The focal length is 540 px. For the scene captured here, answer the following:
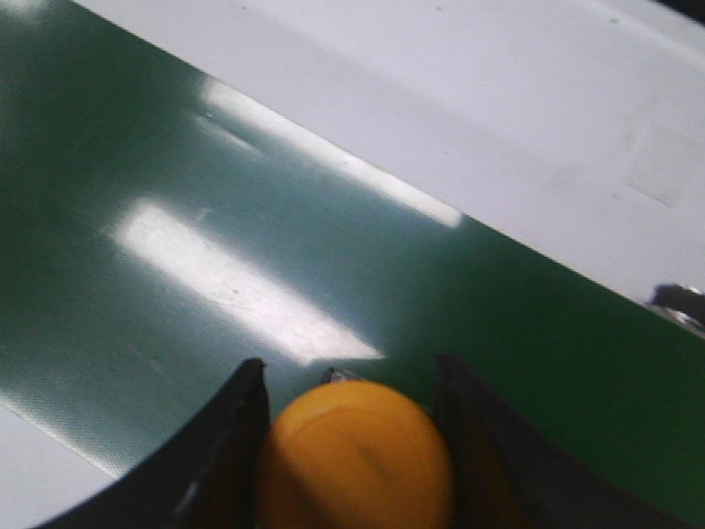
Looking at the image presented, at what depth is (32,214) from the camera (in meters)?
0.218

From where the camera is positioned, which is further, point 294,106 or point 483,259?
point 294,106

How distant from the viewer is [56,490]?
260 millimetres

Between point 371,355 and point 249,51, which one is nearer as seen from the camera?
point 371,355

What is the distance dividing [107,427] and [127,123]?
4.70 inches

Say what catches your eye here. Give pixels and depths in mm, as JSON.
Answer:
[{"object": "yellow button", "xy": [355, 456], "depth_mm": 94}]

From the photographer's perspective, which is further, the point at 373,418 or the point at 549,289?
the point at 549,289

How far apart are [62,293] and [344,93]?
17.8cm

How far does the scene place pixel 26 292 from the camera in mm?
210

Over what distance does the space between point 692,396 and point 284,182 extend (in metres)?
0.169

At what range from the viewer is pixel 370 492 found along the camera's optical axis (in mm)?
92

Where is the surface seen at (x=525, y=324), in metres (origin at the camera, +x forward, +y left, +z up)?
(0.201, -0.065, -0.027)

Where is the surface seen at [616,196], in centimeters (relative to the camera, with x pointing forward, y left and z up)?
(28.7, -14.0, 2.9)

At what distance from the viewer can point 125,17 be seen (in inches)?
12.55

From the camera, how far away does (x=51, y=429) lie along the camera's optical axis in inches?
7.77

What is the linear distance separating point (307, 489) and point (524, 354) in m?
0.128

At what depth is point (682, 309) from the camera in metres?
0.232

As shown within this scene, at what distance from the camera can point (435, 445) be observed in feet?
0.323
